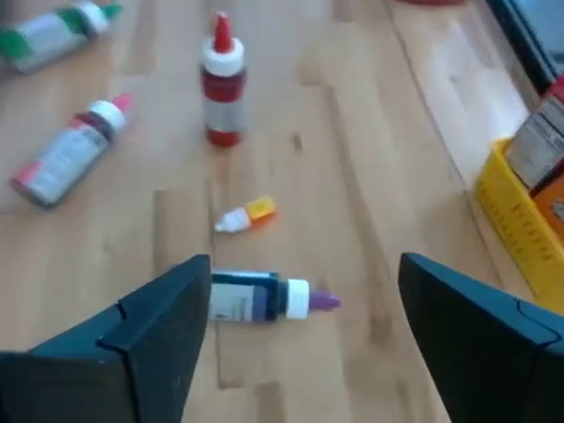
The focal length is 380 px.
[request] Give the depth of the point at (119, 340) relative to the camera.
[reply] It's 61 mm away.
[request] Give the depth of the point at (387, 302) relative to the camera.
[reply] It's 295 mm away.
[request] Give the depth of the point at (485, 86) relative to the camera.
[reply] It's 413 mm away.
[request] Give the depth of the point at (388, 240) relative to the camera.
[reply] It's 319 mm away.
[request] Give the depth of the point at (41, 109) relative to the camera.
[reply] It's 336 mm away.
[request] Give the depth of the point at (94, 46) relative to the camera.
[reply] It's 376 mm away.
